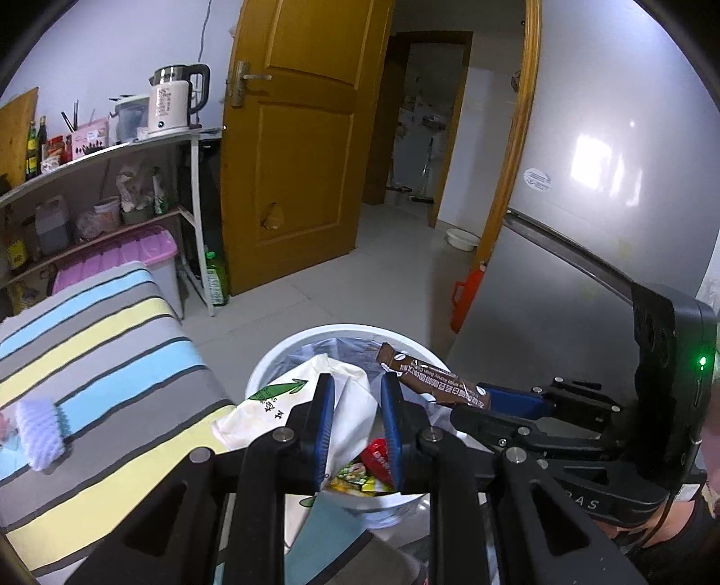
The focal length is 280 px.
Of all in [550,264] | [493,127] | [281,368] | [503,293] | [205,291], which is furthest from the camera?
[493,127]

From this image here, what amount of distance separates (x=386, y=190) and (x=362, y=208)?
1.727 ft

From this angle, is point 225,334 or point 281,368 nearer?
point 281,368

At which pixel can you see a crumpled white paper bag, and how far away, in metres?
(351, 409), 0.119 metres

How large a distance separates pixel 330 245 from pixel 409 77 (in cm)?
252.9

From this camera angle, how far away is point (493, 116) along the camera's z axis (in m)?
1.626

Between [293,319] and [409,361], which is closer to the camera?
[409,361]

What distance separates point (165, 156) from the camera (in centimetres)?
85.4

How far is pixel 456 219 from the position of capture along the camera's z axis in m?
2.279

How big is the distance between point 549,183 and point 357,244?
1472mm

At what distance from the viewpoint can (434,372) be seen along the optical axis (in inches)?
6.57

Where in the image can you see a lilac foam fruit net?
(40, 427)

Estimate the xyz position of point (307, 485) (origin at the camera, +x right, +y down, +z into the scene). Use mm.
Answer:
(-14, 50, 66)

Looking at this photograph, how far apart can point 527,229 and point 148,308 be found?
0.661m

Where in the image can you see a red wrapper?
(382,454)

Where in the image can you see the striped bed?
(103, 360)

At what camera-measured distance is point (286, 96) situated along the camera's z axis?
0.818 m

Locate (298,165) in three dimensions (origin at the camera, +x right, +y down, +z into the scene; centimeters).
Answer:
(-24.9, -61.8, 106.3)

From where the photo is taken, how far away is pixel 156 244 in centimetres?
81.0

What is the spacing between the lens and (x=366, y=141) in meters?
1.278

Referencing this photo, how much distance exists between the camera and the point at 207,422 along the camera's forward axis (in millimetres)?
186
